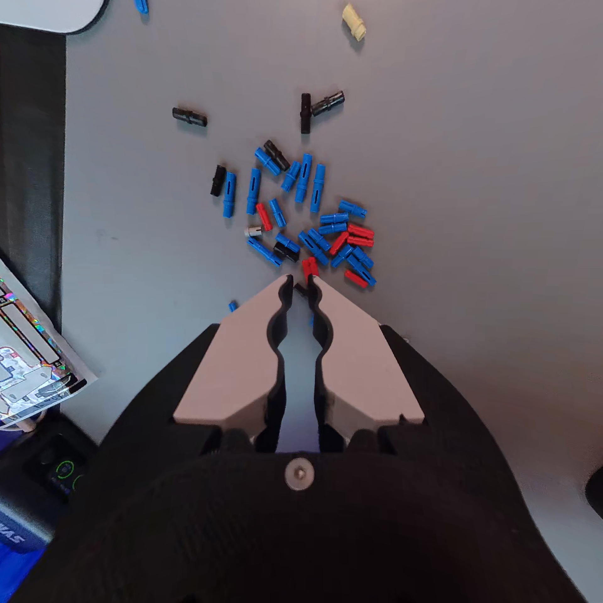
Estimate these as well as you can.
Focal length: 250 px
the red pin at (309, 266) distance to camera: 155 millimeters
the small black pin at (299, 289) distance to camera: 160 millimeters
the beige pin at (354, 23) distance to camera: 111 millimeters
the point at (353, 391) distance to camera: 71 millimeters
